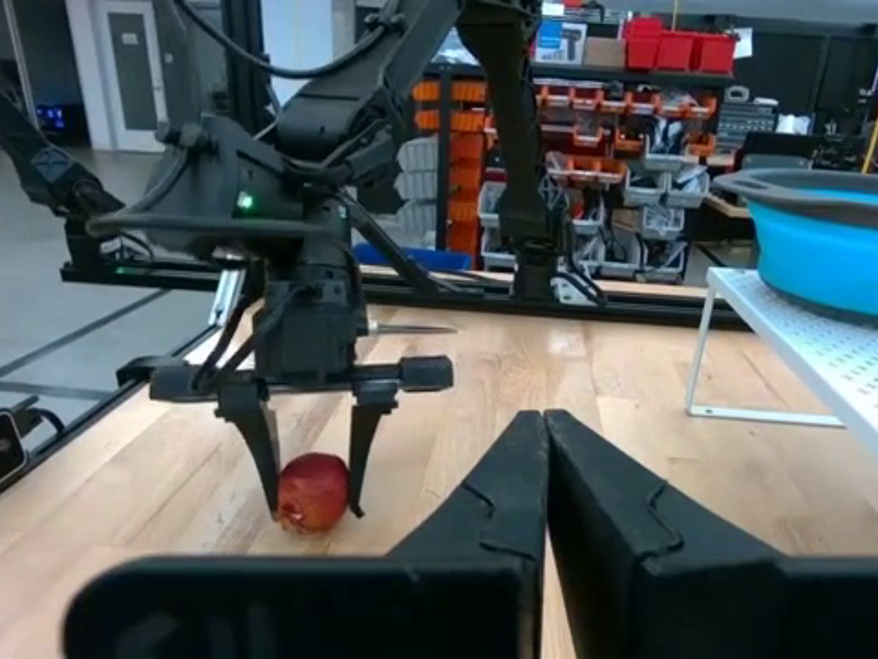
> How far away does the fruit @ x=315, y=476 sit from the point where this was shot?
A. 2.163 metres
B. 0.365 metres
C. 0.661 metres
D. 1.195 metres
B
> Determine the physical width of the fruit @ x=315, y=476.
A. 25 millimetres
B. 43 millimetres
B
